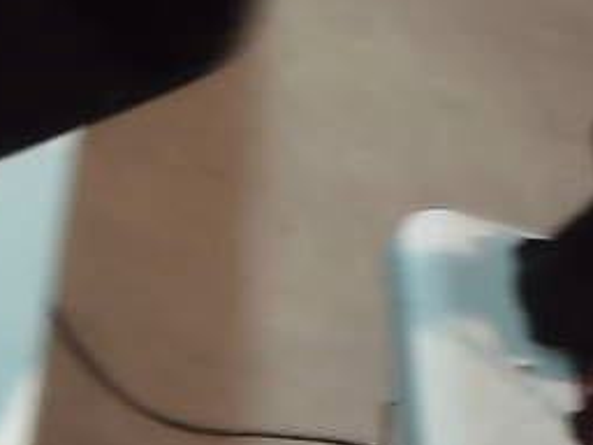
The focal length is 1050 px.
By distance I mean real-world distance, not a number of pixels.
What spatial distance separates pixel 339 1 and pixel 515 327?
1.42 meters

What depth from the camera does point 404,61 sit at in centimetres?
185.3

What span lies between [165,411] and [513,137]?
2.994ft

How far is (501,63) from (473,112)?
0.574 feet

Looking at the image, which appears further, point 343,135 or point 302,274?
point 343,135

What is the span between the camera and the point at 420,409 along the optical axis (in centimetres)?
45.2

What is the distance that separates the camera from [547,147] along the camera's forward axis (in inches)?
75.64

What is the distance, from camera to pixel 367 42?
6.013 ft

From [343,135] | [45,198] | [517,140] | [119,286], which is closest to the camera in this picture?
[45,198]

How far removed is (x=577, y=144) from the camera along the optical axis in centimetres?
197.2

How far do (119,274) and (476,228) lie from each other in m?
0.85

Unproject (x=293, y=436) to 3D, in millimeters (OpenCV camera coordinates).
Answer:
(-5, 269, 1315)

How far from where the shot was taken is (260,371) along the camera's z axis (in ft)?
4.41

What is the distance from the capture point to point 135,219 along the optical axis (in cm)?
138.2

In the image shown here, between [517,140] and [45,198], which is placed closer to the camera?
[45,198]

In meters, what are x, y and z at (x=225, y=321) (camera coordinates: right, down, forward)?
(-0.092, 0.129, 1.363)

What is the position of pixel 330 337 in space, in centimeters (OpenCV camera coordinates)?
(4.5, 15.6, 143.4)

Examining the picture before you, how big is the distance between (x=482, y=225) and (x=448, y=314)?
0.215 feet

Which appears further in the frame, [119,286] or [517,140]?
[517,140]

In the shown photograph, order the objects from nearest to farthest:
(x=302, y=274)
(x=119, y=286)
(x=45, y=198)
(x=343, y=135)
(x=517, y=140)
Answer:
(x=45, y=198)
(x=119, y=286)
(x=302, y=274)
(x=343, y=135)
(x=517, y=140)

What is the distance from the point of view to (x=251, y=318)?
138.6 cm

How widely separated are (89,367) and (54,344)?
5.0cm

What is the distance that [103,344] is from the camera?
1.26 meters
